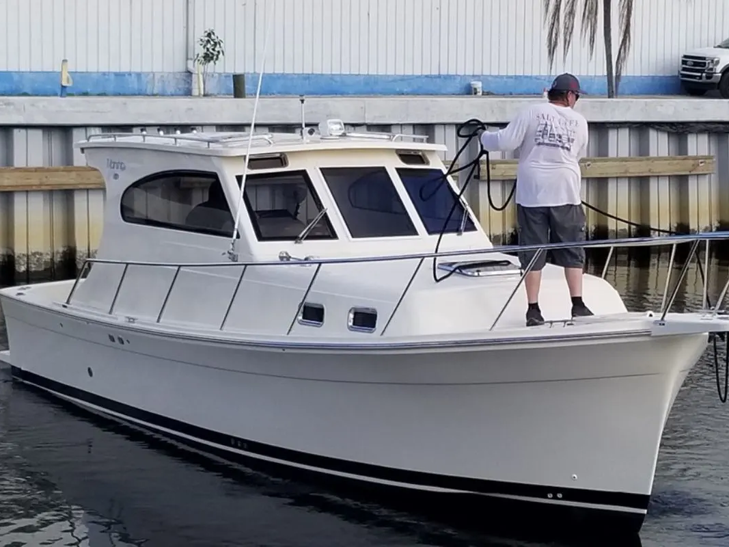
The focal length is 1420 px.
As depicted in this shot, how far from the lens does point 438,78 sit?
89.5 feet

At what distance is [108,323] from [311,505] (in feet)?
7.84

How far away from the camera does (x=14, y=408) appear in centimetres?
1194

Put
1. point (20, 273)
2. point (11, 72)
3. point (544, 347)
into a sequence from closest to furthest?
point (544, 347) < point (20, 273) < point (11, 72)

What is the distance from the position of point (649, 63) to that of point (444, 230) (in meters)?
21.3

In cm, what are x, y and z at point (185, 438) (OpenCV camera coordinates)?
(-133, 123, 1060)

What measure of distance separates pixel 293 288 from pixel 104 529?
2012 millimetres

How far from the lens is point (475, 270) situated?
9362mm

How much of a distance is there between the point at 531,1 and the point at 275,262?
63.9 ft

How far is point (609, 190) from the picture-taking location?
21.5m

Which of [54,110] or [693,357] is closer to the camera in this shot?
[693,357]

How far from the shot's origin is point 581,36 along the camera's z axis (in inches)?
1111

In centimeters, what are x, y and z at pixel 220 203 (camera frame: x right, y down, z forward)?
(-105, -51, 1037)

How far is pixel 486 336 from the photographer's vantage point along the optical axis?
8269 mm

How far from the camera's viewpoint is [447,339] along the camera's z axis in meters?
8.39

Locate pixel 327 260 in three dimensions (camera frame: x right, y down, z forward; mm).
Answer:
(-245, -89, 9447)

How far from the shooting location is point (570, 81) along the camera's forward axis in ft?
28.9

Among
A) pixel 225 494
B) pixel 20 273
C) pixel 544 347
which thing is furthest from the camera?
pixel 20 273

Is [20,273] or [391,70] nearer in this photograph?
[20,273]

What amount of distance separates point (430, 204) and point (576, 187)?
1824 mm

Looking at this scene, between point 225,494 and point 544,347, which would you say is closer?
point 544,347

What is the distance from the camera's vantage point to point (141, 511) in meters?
9.39

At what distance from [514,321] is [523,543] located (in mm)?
1377
